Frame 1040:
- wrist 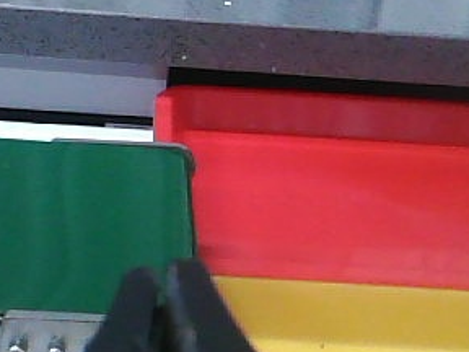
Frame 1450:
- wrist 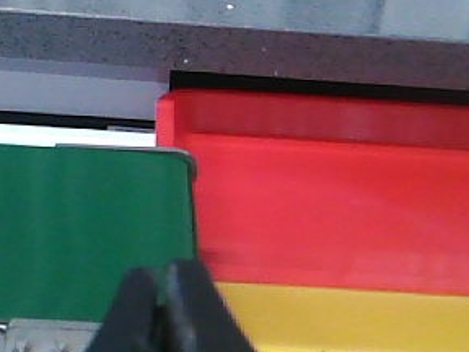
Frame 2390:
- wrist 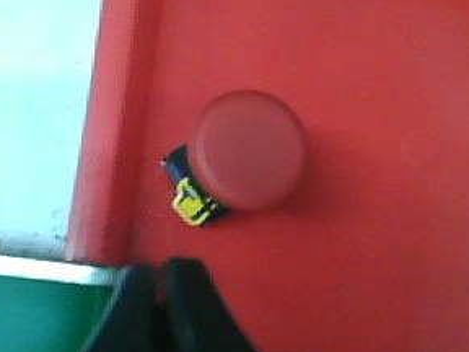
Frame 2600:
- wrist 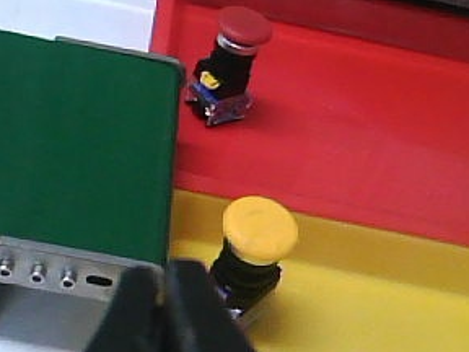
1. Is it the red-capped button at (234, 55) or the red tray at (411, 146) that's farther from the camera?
red tray
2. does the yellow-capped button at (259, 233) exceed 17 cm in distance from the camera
yes
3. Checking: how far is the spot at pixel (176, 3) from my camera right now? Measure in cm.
59.9
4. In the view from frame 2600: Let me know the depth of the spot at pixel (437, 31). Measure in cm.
65.1
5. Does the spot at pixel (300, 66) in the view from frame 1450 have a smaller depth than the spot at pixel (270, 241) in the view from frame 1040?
no
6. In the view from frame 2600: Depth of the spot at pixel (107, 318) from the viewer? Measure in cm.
9.6
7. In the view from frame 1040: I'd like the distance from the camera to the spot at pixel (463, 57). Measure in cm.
60.8
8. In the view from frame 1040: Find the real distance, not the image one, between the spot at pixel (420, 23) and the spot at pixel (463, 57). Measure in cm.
4.3
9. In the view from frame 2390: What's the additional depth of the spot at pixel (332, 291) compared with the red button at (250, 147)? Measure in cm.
7.4
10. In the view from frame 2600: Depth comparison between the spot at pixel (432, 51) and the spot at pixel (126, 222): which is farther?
spot at pixel (432, 51)
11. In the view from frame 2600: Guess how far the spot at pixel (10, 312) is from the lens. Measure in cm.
40.7
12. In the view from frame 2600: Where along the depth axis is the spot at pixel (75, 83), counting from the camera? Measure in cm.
43.2
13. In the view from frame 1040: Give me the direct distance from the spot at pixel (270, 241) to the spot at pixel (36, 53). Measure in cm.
23.1
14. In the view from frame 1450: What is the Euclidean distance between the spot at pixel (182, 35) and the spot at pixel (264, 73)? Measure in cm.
6.8
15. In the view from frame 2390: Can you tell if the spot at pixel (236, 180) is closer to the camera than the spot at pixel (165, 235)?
yes
